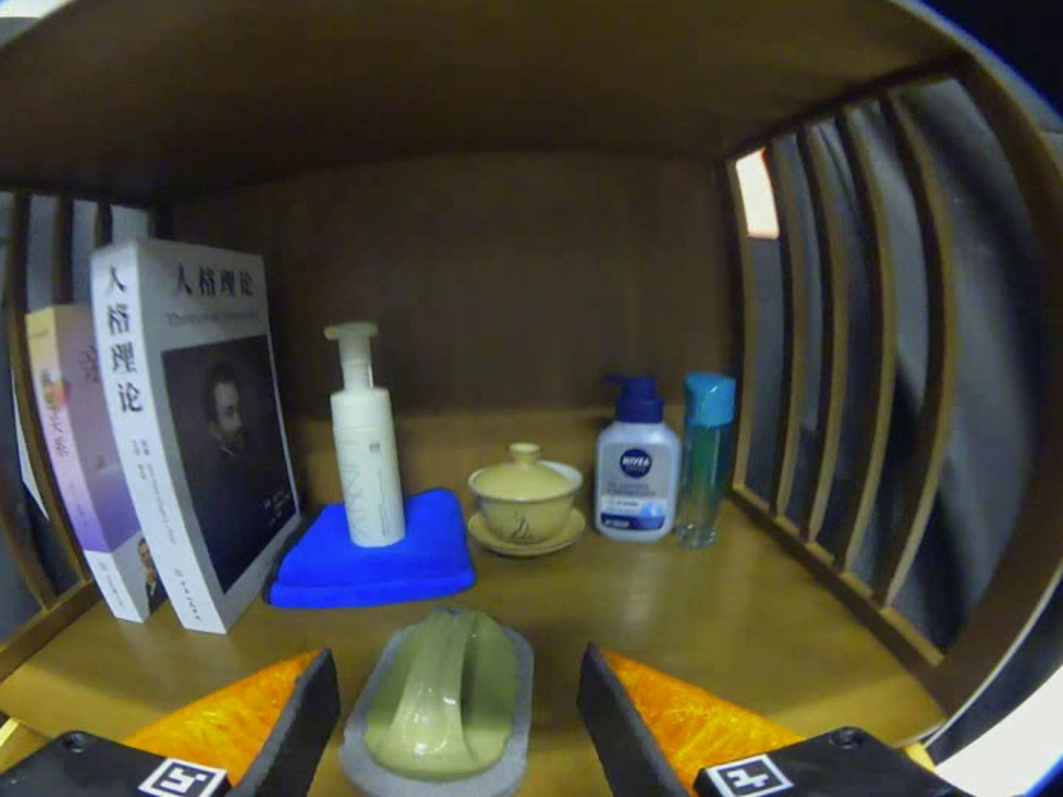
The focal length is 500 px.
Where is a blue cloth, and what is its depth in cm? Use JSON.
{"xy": [335, 574], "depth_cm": 30.4}
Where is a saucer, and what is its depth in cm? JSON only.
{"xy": [484, 536], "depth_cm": 35.7}
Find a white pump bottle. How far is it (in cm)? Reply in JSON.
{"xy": [362, 402], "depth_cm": 33.2}
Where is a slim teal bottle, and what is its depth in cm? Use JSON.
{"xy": [707, 387], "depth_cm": 30.2}
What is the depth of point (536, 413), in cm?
42.8
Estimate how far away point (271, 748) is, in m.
0.09
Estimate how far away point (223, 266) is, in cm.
28.6
